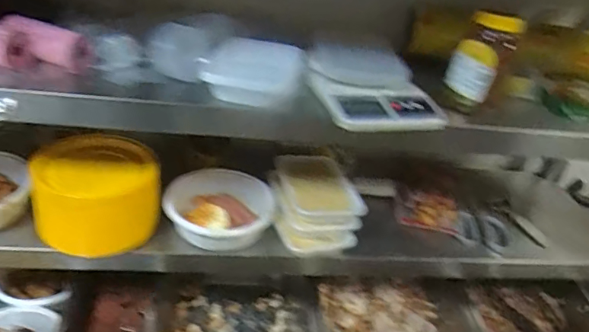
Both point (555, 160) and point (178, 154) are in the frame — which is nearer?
point (178, 154)

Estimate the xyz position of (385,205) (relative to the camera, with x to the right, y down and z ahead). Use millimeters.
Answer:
(175, 77, 900)

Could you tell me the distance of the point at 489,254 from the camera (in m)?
0.815

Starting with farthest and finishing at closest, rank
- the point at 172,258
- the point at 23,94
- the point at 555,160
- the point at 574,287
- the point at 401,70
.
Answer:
the point at 555,160
the point at 574,287
the point at 172,258
the point at 401,70
the point at 23,94

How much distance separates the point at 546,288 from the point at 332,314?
0.434m

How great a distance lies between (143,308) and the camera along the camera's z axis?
85.7 cm

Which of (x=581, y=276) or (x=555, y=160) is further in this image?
(x=555, y=160)

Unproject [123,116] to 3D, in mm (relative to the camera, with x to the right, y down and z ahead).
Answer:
(-214, -61, 587)

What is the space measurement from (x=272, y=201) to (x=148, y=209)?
19.8 cm

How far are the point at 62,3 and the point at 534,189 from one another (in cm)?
110.9

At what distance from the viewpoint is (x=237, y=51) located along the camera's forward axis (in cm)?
68.5

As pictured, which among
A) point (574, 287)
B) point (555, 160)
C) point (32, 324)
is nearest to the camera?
point (32, 324)

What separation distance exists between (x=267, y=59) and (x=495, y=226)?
1.707 ft

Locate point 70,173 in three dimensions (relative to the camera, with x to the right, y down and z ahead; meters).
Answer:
(-0.330, 0.011, 0.689)

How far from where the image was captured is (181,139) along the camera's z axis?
80.9cm

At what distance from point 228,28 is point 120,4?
11.69 inches

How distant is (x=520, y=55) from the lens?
77.4 centimetres

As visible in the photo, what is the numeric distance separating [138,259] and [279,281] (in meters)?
0.349

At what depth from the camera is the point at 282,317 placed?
92.5 centimetres

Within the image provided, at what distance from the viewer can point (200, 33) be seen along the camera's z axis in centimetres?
67.5

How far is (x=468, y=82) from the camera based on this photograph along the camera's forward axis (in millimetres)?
671

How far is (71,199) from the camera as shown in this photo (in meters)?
0.617

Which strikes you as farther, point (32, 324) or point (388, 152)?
point (388, 152)
